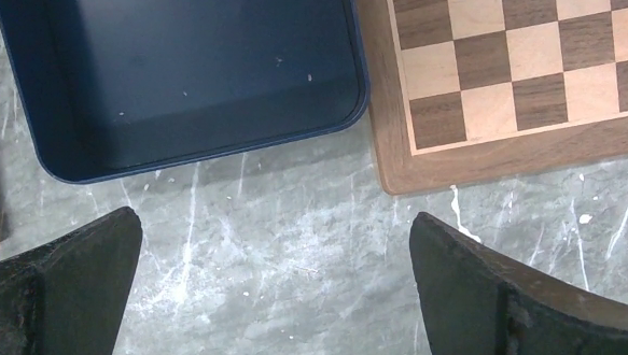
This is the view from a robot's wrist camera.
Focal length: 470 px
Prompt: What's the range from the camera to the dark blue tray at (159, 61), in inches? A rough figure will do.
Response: 11 inches

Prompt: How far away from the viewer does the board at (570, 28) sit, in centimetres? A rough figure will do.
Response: 27 centimetres

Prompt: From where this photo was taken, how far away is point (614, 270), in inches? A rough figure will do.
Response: 13 inches

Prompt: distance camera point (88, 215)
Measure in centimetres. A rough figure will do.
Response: 31 centimetres

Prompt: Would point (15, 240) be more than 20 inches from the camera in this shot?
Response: no

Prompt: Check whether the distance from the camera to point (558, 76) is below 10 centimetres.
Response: no

